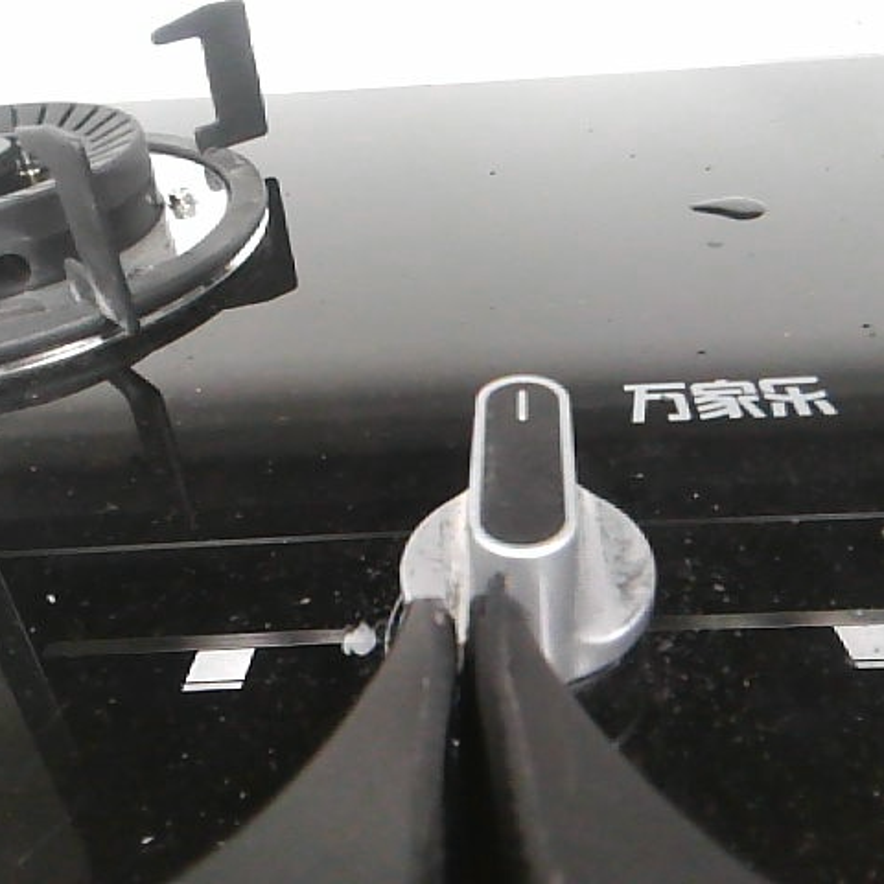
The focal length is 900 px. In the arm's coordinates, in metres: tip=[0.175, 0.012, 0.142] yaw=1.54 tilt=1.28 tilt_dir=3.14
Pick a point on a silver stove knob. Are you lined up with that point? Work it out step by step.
Silver stove knob: at (527, 533)
Spot straight below the gripper: (470, 807)
Error right in the image ≈ 0.010 m
Error up in the image ≈ 0.015 m
Image right, in the arm's axes = (cos(yaw), sin(yaw)) = (cos(1.54), sin(1.54)) = (0.031, 1.000)
Image up, in the arm's axes = (-sin(yaw), cos(yaw)) = (-1.000, 0.031)
Move = error right × image right + error up × image up = 0.010 × (0.031, 1.000) + 0.015 × (-1.000, 0.031) = (-0.015, 0.010) m
Goal = tip + move = (0.175, 0.012) + (-0.015, 0.010) = (0.160, 0.022) m
Length of the move = √((-0.015)² + 0.010²) = 0.018 m
Lined up (within 0.02 m)? 0.018 < 0.02, so yes
